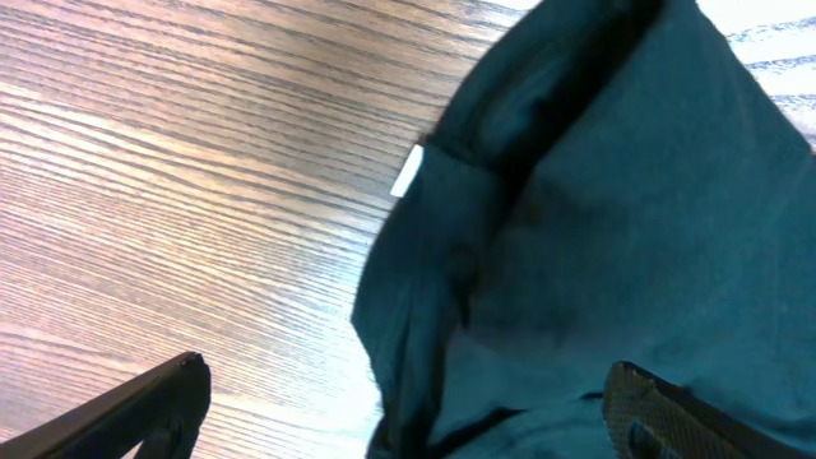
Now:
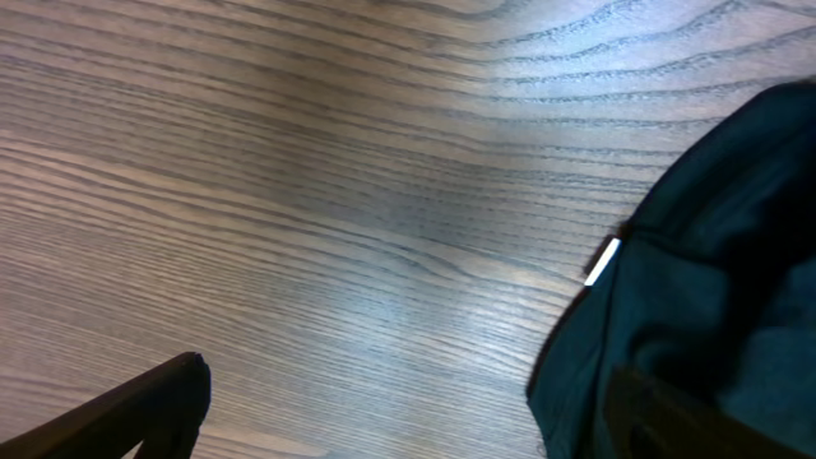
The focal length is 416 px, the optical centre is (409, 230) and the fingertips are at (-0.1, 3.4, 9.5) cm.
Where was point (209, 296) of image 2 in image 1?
[230, 267]
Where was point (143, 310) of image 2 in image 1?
[164, 278]
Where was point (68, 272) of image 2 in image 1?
[93, 237]
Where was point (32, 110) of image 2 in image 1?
[59, 71]
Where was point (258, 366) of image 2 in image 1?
[275, 338]
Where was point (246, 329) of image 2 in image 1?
[265, 301]
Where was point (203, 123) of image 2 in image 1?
[230, 88]
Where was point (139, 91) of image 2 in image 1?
[167, 54]
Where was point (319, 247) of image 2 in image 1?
[342, 221]
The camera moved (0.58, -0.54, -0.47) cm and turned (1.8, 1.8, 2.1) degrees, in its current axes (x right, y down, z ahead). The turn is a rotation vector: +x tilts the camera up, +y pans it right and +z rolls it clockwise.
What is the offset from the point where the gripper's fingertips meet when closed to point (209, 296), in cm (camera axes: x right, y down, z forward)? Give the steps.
In image 1: (230, 267)
Lens distortion: small
Corrected for the turn = (230, 267) rotated by (-1.8, -1.8, -2.1) degrees = (215, 288)
Shift in y = 288 - 296 = -8 px, too small to triangulate
Estimated depth ≈ 22.8 cm
Right of the camera = (x - centre x) × depth / focal length = (209 - 409) × 22.8 / 416 = -11.0 cm
Down from the camera = (y - centre y) × depth / focal length = (296 - 230) × 22.8 / 416 = 3.6 cm
From the fingertips = (right, down, depth) - fingertips = (-11.0, 3.6, 22.8) - (-0.1, 3.4, 9.5) = (-10.9, 0.2, 13.3) cm
Between the fingers? no
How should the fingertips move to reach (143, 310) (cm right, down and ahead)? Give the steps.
In image 1: (164, 278)
Lens distortion: small
Corrected for the turn = (164, 278) rotated by (-1.8, -1.8, -2.1) degrees = (147, 302)
Shift in y = 302 - 310 = -8 px, too small to triangulate
Estimated depth ≈ 23.7 cm
Right of the camera ≈ -15.3 cm
Down from the camera ≈ 4.6 cm
From the fingertips = (right, down, depth) - fingertips = (-15.3, 4.6, 23.7) - (-0.1, 3.4, 9.5) = (-15.2, 1.2, 14.2) cm
Between the fingers? no
